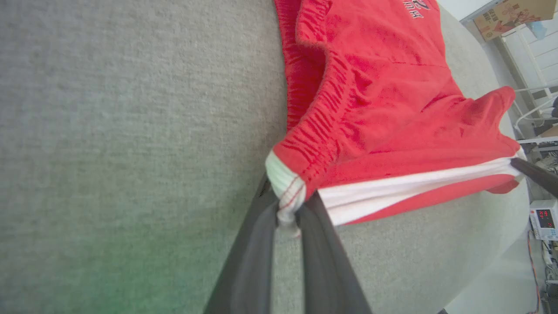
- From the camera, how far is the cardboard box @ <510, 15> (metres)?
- 1.805 metres
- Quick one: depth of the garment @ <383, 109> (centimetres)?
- 15.4 centimetres
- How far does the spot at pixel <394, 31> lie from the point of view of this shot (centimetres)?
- 18.4 centimetres
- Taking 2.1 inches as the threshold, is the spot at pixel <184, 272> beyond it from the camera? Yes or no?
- yes
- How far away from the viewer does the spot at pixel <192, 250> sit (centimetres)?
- 10.1 centimetres
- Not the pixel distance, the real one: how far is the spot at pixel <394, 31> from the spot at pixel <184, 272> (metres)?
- 0.233 metres
